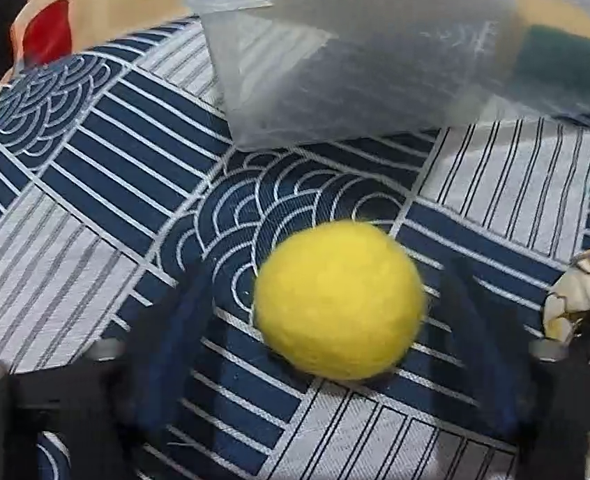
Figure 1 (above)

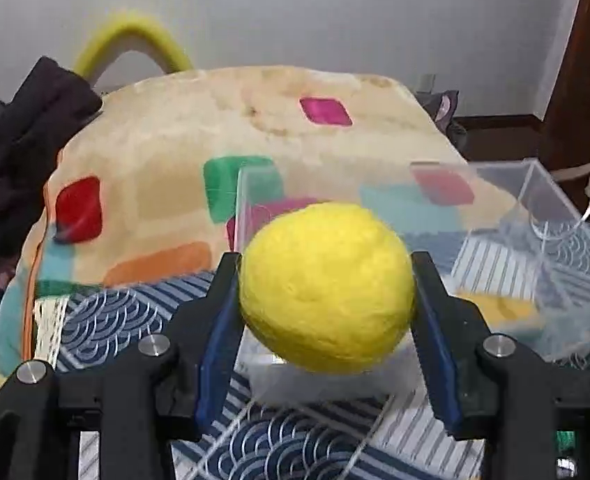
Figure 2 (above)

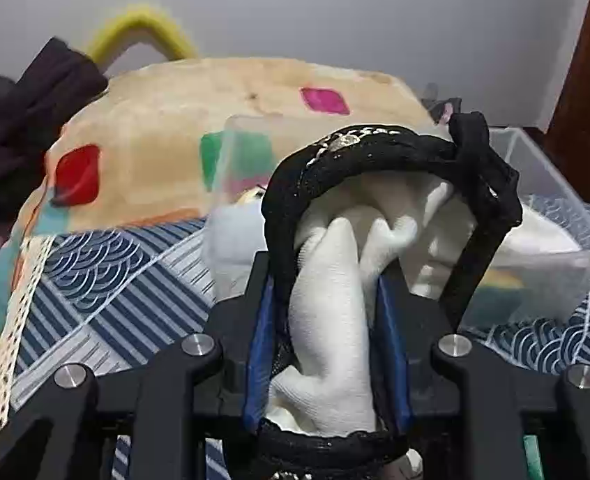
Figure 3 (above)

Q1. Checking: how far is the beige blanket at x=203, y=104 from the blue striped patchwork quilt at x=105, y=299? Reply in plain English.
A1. I get 0.439 m.

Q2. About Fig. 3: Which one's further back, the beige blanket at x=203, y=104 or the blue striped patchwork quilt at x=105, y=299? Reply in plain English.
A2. The beige blanket lies farther out.

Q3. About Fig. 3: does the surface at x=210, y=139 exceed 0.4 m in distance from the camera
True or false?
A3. True

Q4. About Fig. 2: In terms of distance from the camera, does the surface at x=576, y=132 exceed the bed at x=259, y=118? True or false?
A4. True

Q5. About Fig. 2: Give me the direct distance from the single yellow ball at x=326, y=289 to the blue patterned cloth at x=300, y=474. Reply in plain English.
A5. Estimated: 0.189 m.

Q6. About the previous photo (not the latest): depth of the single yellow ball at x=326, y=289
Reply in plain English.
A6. Somewhere near 0.098 m.

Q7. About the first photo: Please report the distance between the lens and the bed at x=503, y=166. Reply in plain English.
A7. It's about 0.163 m away.

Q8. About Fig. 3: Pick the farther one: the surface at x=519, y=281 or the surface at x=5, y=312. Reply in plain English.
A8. The surface at x=5, y=312 is more distant.

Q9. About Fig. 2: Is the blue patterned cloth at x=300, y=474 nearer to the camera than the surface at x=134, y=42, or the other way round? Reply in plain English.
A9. The blue patterned cloth at x=300, y=474 is nearer.

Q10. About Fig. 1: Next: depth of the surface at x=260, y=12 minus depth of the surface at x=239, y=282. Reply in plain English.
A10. I'd say -0.040 m.

